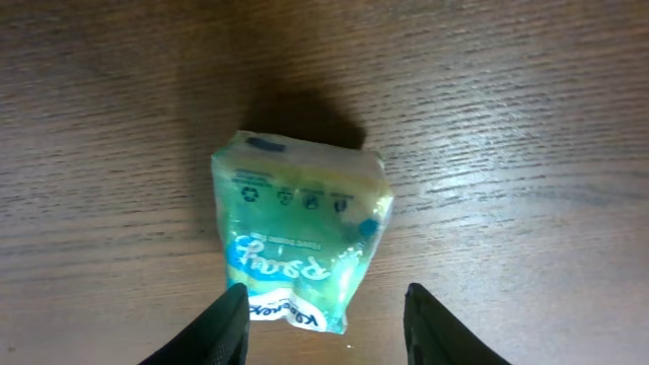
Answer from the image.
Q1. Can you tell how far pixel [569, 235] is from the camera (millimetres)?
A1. Roughly 152 mm.

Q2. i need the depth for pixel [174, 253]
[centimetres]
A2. 15.0 cm, roughly.

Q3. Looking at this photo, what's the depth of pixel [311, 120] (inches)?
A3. Around 4.4 in.

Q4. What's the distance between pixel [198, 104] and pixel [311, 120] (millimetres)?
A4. That's roughly 38 mm.

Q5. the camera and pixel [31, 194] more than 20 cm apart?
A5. No

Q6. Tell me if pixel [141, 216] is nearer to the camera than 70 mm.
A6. No

